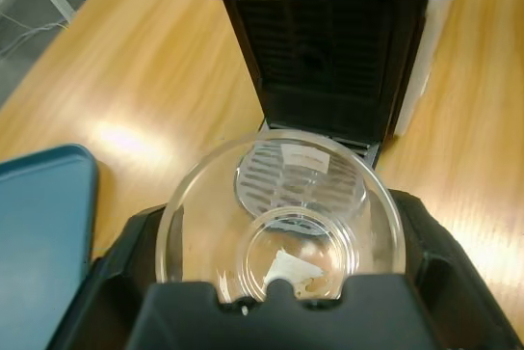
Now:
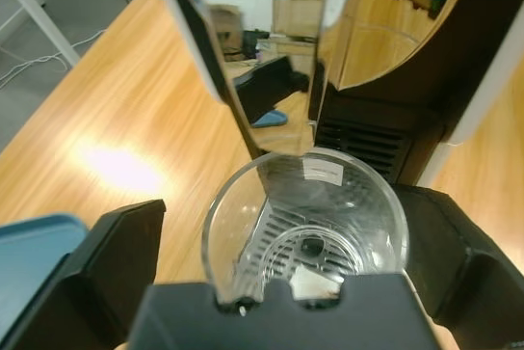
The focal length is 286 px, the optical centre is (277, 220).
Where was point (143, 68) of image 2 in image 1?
[143, 8]
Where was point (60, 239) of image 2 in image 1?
[69, 170]
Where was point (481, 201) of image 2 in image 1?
[477, 119]
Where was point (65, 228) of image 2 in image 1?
[75, 160]
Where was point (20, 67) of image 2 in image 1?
[25, 35]
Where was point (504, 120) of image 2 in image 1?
[506, 40]
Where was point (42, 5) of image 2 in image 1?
out of view
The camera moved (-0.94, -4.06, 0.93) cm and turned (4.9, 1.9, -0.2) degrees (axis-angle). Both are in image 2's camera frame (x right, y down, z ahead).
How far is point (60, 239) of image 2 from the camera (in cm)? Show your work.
Same point in image 1: (69, 170)
Lens distortion: small
Corrected for the turn = (69, 170) rotated by (-4.9, -1.9, 0.2) degrees = (57, 193)
Parallax in y = 193 - 239 = -46 px
Pixels from centre = 193 - 220 = -27 px
Depth = (focal length × move down - pixels from centre × move ahead) / parallax = (286 × (-4.06) - (-27) × 0.93) / (-46) = (-1161.16 - (-25.11)) / (-46) = -1136.05 / (-46) = 24.7 cm
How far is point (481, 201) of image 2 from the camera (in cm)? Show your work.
Same point in image 1: (477, 119)
Lens distortion: small
Corrected for the turn = (477, 119) rotated by (-4.9, -1.9, 0.2) degrees = (459, 148)
Parallax in y = 148 - 201 = -53 px
Pixels from centre = 148 - 220 = -72 px
Depth = (focal length × move down - pixels from centre × move ahead) / parallax = (286 × (-4.06) - (-72) × 0.93) / (-53) = (-1161.16 - (-66.96)) / (-53) = -1094.2 / (-53) = 20.6 cm
